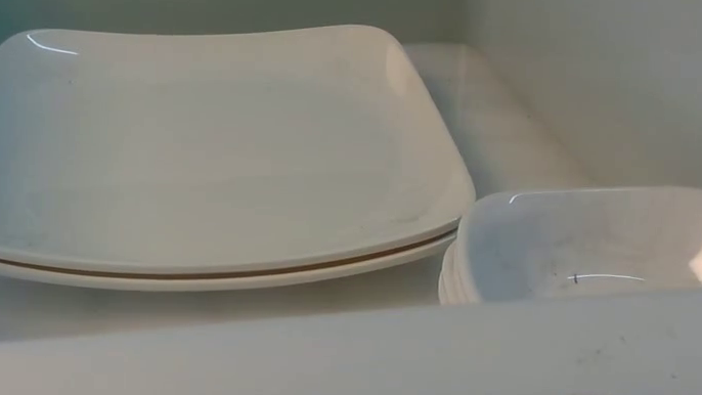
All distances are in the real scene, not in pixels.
The segment joining pixel x=618, y=100 and pixel x=182, y=147 has a length of 0.219 m.
The range from the camera to pixel x=393, y=84 is 0.528 m.
Looking at pixel x=176, y=223 and pixel x=130, y=35, what sits nearer the lens is pixel x=176, y=223.
The estimated depth of pixel x=618, y=100 from the camera is 0.471 m.
Pixel x=166, y=110 lies at roughly 0.509 m from the camera.
From the viewpoint of this photo, pixel x=182, y=147 is 0.475 m away.
Pixel x=131, y=127 appears at a camera distance of 0.490 m.
